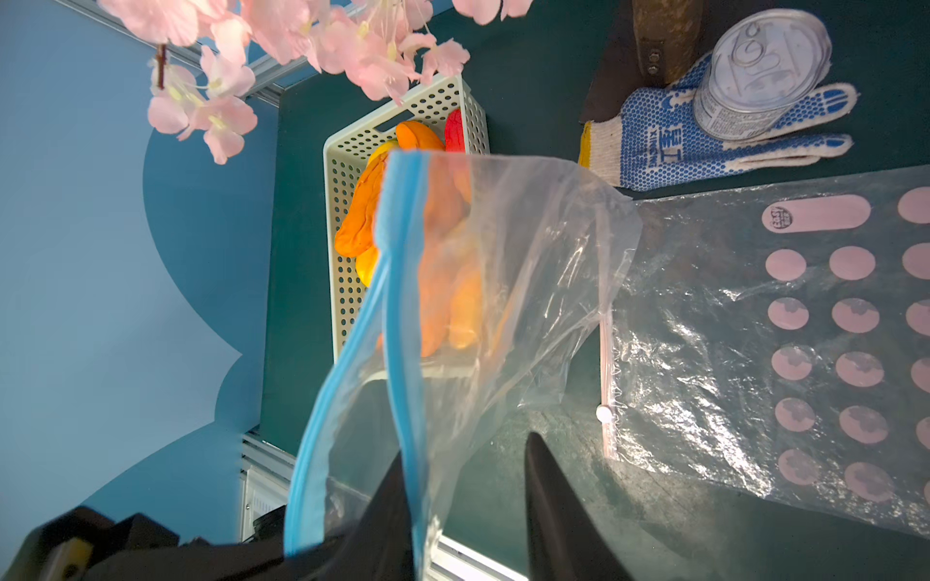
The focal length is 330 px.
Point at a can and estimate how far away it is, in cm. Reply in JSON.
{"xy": [759, 66], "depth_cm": 25.4}
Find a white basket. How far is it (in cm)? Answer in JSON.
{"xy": [347, 302], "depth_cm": 48.0}
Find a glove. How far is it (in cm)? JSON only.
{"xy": [654, 150], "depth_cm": 33.5}
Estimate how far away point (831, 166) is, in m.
0.28
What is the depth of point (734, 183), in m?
0.31
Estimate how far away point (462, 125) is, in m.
0.40
